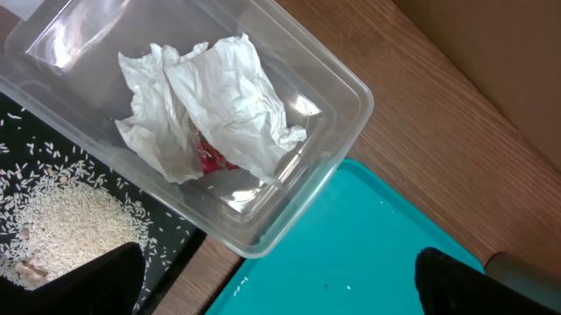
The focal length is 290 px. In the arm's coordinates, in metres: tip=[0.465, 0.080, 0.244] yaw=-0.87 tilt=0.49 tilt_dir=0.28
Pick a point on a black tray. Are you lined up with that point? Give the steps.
Black tray: pixel (26, 130)
Where the gripper would land: (237, 184)
Error right in the picture ≈ -0.218 m
Error up in the picture ≈ 0.058 m
Picture right, in the arm's axes = (cos(yaw), sin(yaw)) = (cos(-0.87), sin(-0.87)) = (0.645, -0.764)
Picture up, in the arm's axes = (-sin(yaw), cos(yaw)) = (0.764, 0.645)
Move = error right * picture right + error up * picture up = -0.218 * (0.645, -0.764) + 0.058 * (0.764, 0.645) = (-0.096, 0.204) m
Goal = tip + move = (0.465, 0.080) + (-0.096, 0.204) = (0.369, 0.284) m
Distance to move = sqrt((-0.096)^2 + 0.204^2) = 0.225 m
Lined up (within 0.02 m)? 0.225 >= 0.02, so no
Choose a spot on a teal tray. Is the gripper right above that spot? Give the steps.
Teal tray: pixel (337, 268)
Where the gripper would land: (237, 184)
Error right in the picture ≈ 0.126 m
Error up in the picture ≈ -0.109 m
Picture right, in the arm's axes = (cos(yaw), sin(yaw)) = (cos(-0.87), sin(-0.87)) = (0.645, -0.764)
Picture up, in the arm's axes = (-sin(yaw), cos(yaw)) = (0.764, 0.645)
Move = error right * picture right + error up * picture up = 0.126 * (0.645, -0.764) + (-0.109) * (0.764, 0.645) = (-0.002, -0.167) m
Goal = tip + move = (0.465, 0.080) + (-0.002, -0.167) = (0.463, -0.087) m
Distance to move = sqrt((-0.002)^2 + (-0.167)^2) = 0.167 m
Lined up (within 0.02 m)? 0.167 >= 0.02, so no
